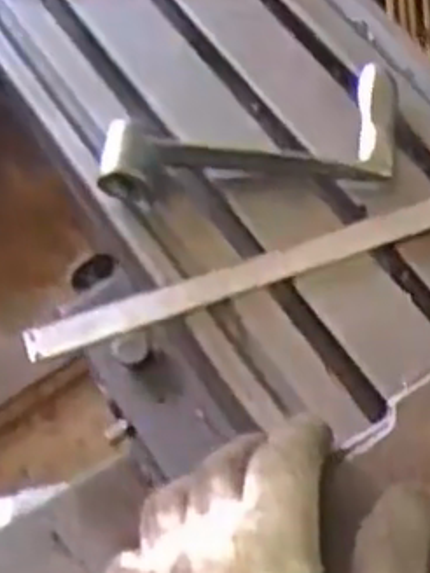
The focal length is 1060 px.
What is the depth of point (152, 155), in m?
0.656
